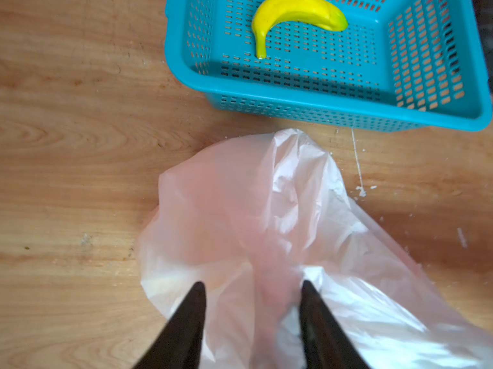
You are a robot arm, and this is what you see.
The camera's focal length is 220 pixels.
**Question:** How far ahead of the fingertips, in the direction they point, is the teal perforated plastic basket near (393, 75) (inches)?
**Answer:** 12.1 inches.

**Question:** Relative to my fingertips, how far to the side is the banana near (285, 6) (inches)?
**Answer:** Right: 2.1 inches.

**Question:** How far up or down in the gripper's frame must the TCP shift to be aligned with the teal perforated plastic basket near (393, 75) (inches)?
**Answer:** Up: 2.3 inches.

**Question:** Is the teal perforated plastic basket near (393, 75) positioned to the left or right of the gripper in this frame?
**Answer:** Right.

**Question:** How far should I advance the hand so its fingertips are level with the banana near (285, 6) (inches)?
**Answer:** 12.1 inches.

